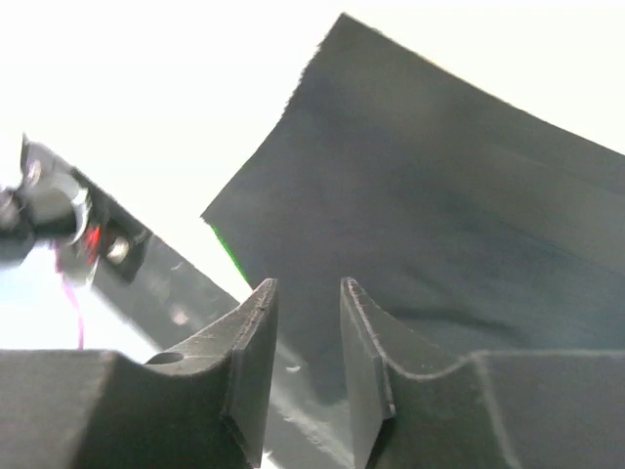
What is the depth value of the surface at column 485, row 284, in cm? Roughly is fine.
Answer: 24 cm
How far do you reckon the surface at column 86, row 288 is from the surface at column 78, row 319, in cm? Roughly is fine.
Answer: 5 cm
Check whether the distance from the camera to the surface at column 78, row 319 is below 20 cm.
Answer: no
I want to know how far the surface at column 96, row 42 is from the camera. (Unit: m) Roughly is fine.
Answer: 0.35 m
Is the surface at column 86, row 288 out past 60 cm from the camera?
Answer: no
